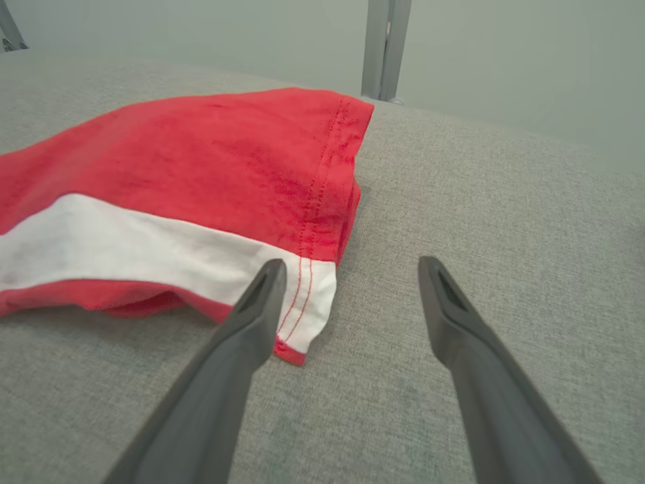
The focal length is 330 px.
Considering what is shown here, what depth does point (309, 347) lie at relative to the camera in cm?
15.6

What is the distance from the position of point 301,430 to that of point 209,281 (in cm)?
7.2

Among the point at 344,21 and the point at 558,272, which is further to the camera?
the point at 344,21

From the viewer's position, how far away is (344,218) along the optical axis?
16.0cm

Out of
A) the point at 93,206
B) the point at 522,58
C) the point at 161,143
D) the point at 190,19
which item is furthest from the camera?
the point at 190,19

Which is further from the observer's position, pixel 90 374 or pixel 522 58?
pixel 522 58

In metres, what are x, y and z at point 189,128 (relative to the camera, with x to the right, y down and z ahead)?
(-0.065, -0.055, 0.164)

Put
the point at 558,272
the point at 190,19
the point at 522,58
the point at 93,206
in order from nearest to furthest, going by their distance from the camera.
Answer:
1. the point at 93,206
2. the point at 558,272
3. the point at 522,58
4. the point at 190,19

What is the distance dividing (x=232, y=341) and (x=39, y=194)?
143 mm

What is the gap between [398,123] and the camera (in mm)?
319

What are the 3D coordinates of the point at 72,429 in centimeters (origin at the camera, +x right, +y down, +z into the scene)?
(-10.3, 7.7, 13.8)

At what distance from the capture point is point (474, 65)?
57.8cm

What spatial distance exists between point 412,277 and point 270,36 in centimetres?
66.9

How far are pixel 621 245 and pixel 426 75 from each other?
52.1 centimetres

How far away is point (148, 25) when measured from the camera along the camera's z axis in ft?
2.456

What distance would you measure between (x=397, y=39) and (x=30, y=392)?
68.1 cm

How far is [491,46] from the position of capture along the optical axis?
547 millimetres

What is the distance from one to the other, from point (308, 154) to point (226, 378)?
0.393 feet

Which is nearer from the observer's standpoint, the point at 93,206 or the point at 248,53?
the point at 93,206

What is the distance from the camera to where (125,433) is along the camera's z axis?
0.136 meters

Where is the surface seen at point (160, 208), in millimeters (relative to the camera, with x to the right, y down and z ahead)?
(-67, -14, 142)

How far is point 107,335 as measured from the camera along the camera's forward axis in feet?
0.531

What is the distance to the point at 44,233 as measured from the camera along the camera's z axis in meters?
0.139
